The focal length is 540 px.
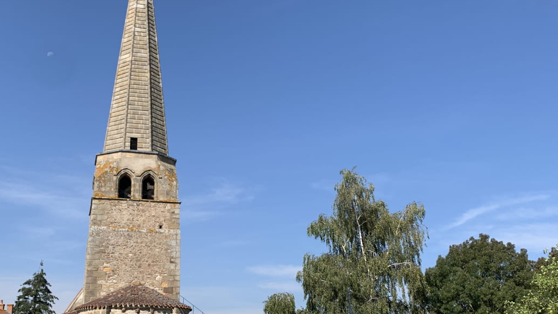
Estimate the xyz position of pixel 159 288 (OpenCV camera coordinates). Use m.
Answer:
(-5.76, 6.35, 25.34)

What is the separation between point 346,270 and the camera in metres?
24.2

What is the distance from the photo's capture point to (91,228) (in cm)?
2520

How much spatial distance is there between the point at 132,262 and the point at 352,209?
10929mm

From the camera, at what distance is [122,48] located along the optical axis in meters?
30.8

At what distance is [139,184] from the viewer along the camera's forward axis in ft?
87.1

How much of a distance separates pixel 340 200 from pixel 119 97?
13.0 m

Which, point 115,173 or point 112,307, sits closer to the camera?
point 112,307

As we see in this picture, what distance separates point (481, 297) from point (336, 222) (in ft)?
33.4

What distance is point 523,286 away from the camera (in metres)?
30.2

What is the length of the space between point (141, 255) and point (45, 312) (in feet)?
114

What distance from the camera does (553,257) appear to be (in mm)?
21352

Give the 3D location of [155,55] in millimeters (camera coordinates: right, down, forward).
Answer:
(-7183, -5880, 30930)

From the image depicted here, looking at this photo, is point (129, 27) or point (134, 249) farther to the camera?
point (129, 27)

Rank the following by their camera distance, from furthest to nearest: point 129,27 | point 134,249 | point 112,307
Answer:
point 129,27
point 134,249
point 112,307

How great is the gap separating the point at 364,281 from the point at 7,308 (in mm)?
34985

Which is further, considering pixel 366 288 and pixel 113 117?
pixel 113 117

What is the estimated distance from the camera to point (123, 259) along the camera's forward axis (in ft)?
82.6

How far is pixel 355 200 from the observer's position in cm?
2641

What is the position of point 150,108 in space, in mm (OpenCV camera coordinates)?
(-6890, -2605, 28565)

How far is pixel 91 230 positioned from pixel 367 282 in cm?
1309

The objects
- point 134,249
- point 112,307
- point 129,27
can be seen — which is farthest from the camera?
point 129,27

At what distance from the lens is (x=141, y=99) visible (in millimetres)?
28576
